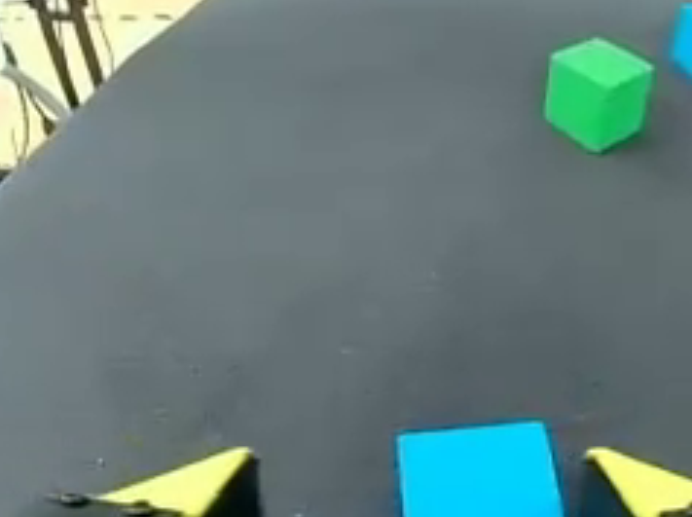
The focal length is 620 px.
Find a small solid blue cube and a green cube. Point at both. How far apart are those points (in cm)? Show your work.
Small solid blue cube: at (477, 486), depth ≈ 11.0 cm
Green cube: at (594, 83), depth ≈ 21.5 cm
Difference in the image plane ≈ 11.4 cm
Depth difference = 21.5 − 11.0 = 10.5 cm
Total distance = √(difference in the image plane² + depth difference²) = √(11.4² + 10.5²) = 15.5 cm
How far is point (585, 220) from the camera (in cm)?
20.5
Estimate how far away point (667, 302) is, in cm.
18.1
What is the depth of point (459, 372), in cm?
16.3
